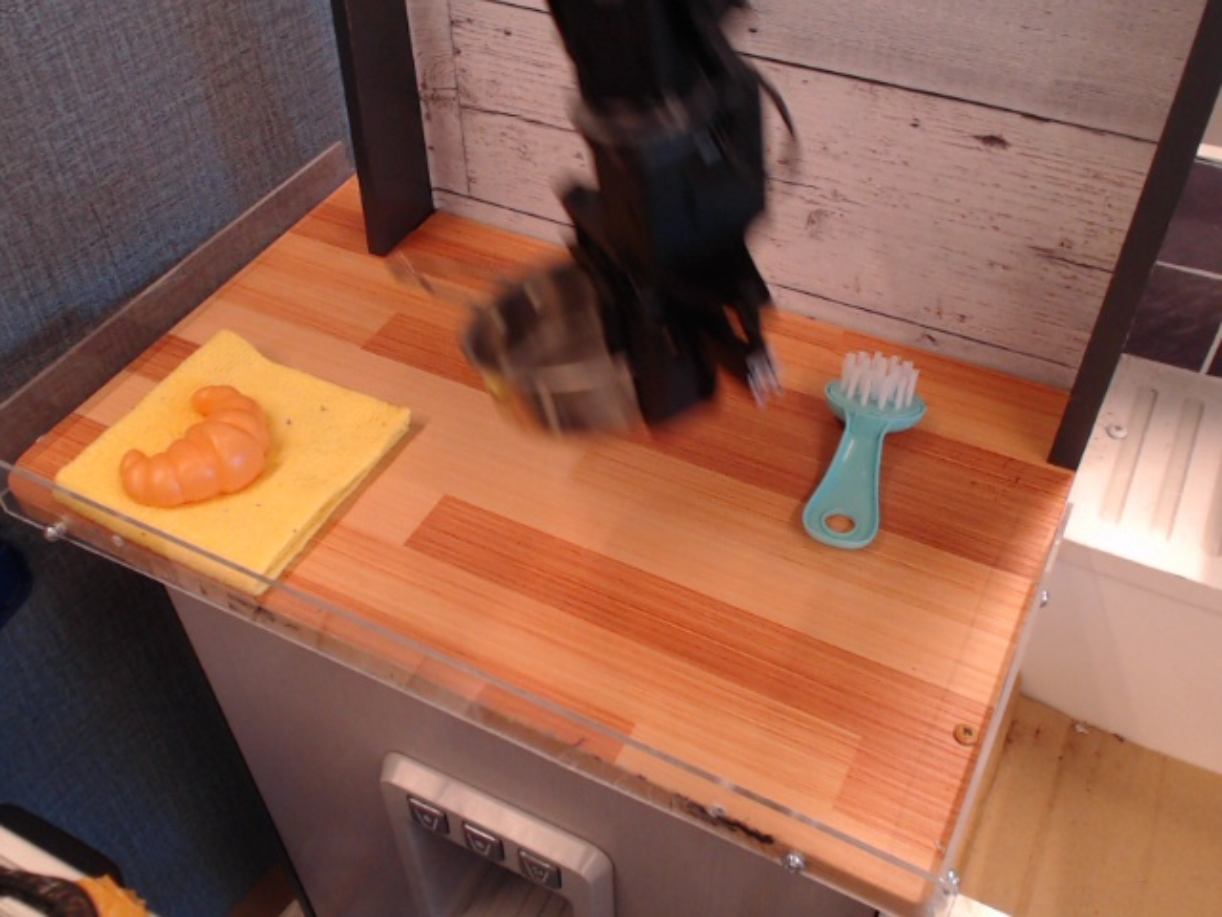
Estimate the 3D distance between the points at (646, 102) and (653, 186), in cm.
2.4
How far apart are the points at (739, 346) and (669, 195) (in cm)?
4.8
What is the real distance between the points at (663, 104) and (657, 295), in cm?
6.8
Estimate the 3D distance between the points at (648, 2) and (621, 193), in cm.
5.9
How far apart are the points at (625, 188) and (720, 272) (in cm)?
3.7
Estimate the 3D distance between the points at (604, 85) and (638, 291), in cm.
7.6
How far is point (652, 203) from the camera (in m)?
0.333
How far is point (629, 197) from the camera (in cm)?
33.7
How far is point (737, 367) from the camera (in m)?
0.342
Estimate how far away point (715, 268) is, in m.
0.340
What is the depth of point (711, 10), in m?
0.307
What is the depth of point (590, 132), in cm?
32.1
